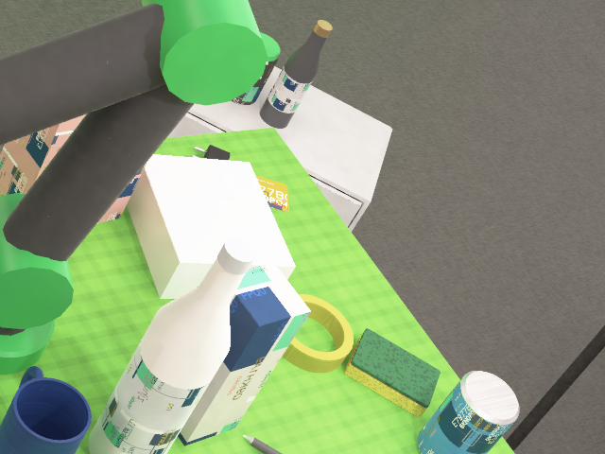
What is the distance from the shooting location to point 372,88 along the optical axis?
3.76m

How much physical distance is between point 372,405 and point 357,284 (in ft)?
0.64

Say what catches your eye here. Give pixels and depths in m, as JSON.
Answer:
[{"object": "box", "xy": [200, 218], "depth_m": 1.584}, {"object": "bottle", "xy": [173, 362], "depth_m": 1.245}]

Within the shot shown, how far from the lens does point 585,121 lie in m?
4.15

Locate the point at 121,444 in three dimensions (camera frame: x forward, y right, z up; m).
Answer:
(1.323, -0.174, -0.209)

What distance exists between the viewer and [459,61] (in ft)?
13.37

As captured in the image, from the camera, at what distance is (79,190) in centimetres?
125.8

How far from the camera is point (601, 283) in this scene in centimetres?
356.9

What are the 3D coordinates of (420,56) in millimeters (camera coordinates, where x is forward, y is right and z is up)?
(3995, 342, 496)

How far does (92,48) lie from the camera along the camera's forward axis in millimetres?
1153

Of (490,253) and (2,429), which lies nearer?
(2,429)

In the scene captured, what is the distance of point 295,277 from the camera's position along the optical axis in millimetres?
1683

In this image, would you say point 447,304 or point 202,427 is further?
point 447,304

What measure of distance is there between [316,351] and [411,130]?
2.18m

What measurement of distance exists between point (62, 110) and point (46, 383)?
27.5 cm

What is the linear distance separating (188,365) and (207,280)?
0.277 feet

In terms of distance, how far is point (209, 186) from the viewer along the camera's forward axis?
5.354 ft

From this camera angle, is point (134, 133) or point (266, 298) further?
point (266, 298)
